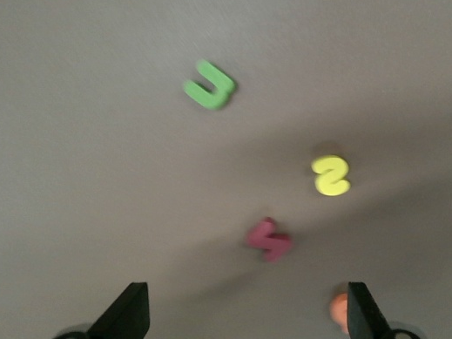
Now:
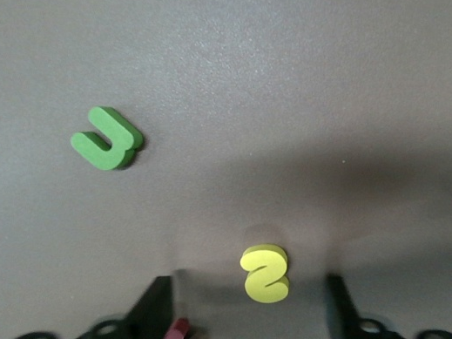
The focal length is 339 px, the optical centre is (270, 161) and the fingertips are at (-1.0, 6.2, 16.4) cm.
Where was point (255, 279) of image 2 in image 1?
[323, 179]
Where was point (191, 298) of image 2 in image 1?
[275, 201]
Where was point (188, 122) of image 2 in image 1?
[268, 69]
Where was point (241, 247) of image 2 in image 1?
[311, 158]
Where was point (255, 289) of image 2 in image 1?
[325, 186]
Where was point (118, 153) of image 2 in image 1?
[220, 96]
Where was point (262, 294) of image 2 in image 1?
[330, 189]
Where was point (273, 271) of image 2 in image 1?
[338, 172]
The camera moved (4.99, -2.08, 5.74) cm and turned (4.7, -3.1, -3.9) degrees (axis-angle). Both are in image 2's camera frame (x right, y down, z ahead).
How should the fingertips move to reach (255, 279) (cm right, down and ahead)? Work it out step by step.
Same point in image 1: (323, 179)
Lens distortion: small
With the camera's turn undone = (323, 179) rotated by (-4.7, 3.1, 3.9) degrees = (340, 212)
Parallax in x = 340 − 255 = 85 px
Pixels from centre = 340 − 270 = 70 px
Depth = (focal length × move right − pixels from centre × move ahead) / parallax = (339 × 4.99 − 70 × 5.74) / 85 = (1691.61 − 401.8) / 85 = 1289.81 / 85 = 15.2 cm
Right of the camera = (x − centre x) × depth / focal length = (255 − 270) × 15.2 / 339 = -0.7 cm
Down from the camera = (y − centre y) × depth / focal length = (279 − 161) × 15.2 / 339 = 5.3 cm
Offset = (right, down, depth) − fingertips = (-0.7, 5.3, 15.2) − (-1.0, 6.2, 16.4) = (0.3, -0.9, -1.2) cm
Between the fingers? maybe
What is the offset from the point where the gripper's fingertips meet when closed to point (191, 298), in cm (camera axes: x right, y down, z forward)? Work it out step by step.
Same point in image 1: (275, 201)
Lens distortion: small
With the camera's turn undone = (275, 201) rotated by (-4.7, 3.1, 3.9) degrees = (290, 231)
Parallax in x = 290 − 191 = 99 px
Pixels from centre = 290 − 270 = 20 px
Depth = (focal length × move right − pixels from centre × move ahead) / parallax = (339 × 4.99 − 20 × 5.74) / 99 = (1691.61 − 114.8) / 99 = 1576.81 / 99 = 15.9 cm
Right of the camera = (x − centre x) × depth / focal length = (191 − 270) × 15.9 / 339 = -3.7 cm
Down from the camera = (y − centre y) × depth / focal length = (298 − 161) × 15.9 / 339 = 6.4 cm
Offset = (right, down, depth) − fingertips = (-3.7, 6.4, 15.9) − (-1.0, 6.2, 16.4) = (-2.7, 0.2, -0.5) cm
Between the fingers? maybe
